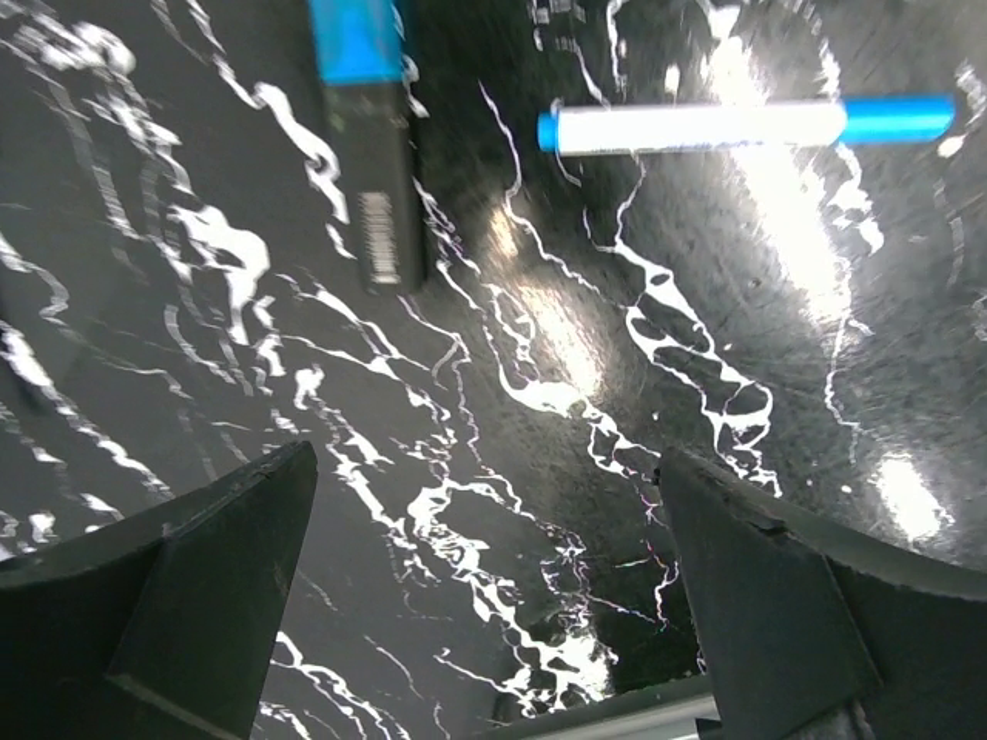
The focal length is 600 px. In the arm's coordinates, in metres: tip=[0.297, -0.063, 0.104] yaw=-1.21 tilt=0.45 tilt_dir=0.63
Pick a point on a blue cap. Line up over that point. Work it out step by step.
Blue cap: pixel (896, 119)
Where the gripper would land: (522, 323)
Gap right in the picture: about 0.113 m
Gap up in the picture: about 0.077 m
Picture right, in the arm's axes = (cos(yaw), sin(yaw)) = (cos(-1.21), sin(-1.21)) = (0.353, -0.936)
Picture up, in the arm's axes = (-sin(yaw), cos(yaw)) = (0.936, 0.353)
Move = gap right * picture right + gap up * picture up = 0.113 * (0.353, -0.936) + 0.077 * (0.936, 0.353) = (0.112, -0.079) m
Goal = tip + move = (0.297, -0.063) + (0.112, -0.079) = (0.409, -0.142) m
Distance to move = sqrt(0.112^2 + (-0.079)^2) = 0.137 m
Lined up before moving (within 0.02 m)? 0.137 >= 0.02, so no
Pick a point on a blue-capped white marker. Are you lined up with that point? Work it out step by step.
Blue-capped white marker: pixel (625, 130)
Where the gripper would land: (522, 323)
Gap right in the picture: about 0.032 m
Gap up in the picture: about 0.071 m
Picture right, in the arm's axes = (cos(yaw), sin(yaw)) = (cos(-1.21), sin(-1.21)) = (0.353, -0.936)
Picture up, in the arm's axes = (-sin(yaw), cos(yaw)) = (0.936, 0.353)
Move = gap right * picture right + gap up * picture up = 0.032 * (0.353, -0.936) + 0.071 * (0.936, 0.353) = (0.078, -0.005) m
Goal = tip + move = (0.297, -0.063) + (0.078, -0.005) = (0.375, -0.068) m
Distance to move = sqrt(0.078^2 + (-0.005)^2) = 0.078 m
Lined up (within 0.02 m)? 0.078 >= 0.02, so no
